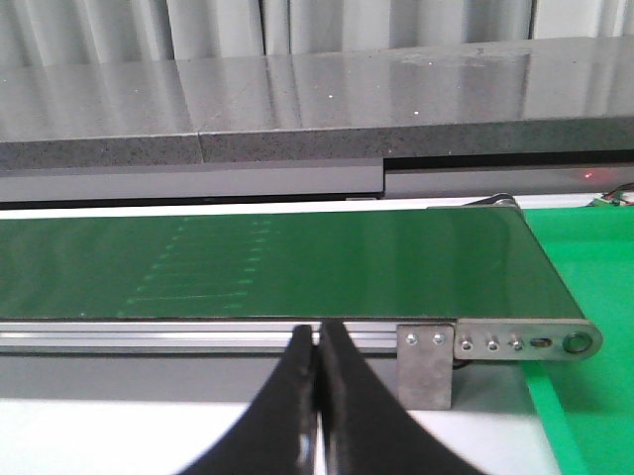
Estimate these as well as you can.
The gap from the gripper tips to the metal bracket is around 196 millimeters.
